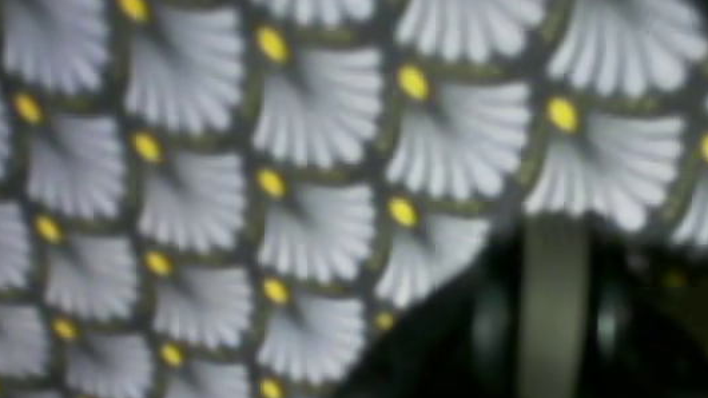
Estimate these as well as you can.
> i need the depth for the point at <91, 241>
Around 0.184 metres.
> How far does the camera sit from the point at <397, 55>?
It's 0.138 metres away.
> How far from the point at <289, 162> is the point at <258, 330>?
Approximately 0.045 metres.
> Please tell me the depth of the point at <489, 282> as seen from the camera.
Maybe 0.096 metres.
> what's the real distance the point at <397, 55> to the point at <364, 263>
approx 0.045 metres
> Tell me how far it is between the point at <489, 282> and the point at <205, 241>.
0.091 metres
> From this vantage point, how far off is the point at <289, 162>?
It's about 0.156 metres away.
